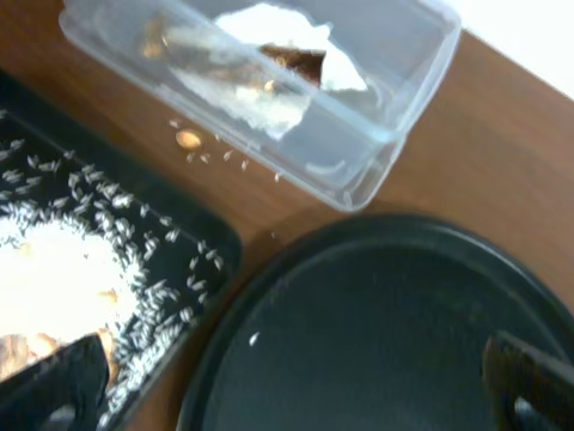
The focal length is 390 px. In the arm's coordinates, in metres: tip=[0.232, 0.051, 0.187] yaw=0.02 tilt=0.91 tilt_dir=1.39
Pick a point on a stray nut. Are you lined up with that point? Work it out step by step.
Stray nut: pixel (189, 139)
Going straight down, the gripper lands at: (222, 377)
Error right in the image ~ -0.046 m
Error up in the image ~ 0.190 m
Image right, in the arm's axes = (cos(yaw), sin(yaw)) = (cos(0.02), sin(0.02)) = (1.000, 0.020)
Image up, in the arm's axes = (-sin(yaw), cos(yaw)) = (-0.020, 1.000)
Move = error right * image right + error up * image up = -0.046 * (1.000, 0.020) + 0.190 * (-0.020, 1.000) = (-0.050, 0.189) m
Target = tip + move = (0.232, 0.051) + (-0.050, 0.189) = (0.182, 0.240) m
Distance to move = sqrt((-0.050)**2 + 0.189**2) = 0.196 m
Lined up (within 0.02 m)? 0.196 >= 0.02, so no
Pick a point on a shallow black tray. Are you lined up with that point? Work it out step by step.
Shallow black tray: pixel (359, 325)
Going straight down, the gripper lands at: (222, 377)
Error right in the image ~ 0.105 m
Error up in the image ~ 0.041 m
Image right, in the arm's axes = (cos(yaw), sin(yaw)) = (cos(0.02), sin(0.02)) = (1.000, 0.020)
Image up, in the arm's axes = (-sin(yaw), cos(yaw)) = (-0.020, 1.000)
Move = error right * image right + error up * image up = 0.105 * (1.000, 0.020) + 0.041 * (-0.020, 1.000) = (0.104, 0.043) m
Target = tip + move = (0.232, 0.051) + (0.104, 0.043) = (0.336, 0.094) m
Distance to move = sqrt(0.104**2 + 0.043**2) = 0.113 m
Lined up (within 0.02 m)? 0.113 >= 0.02, so no
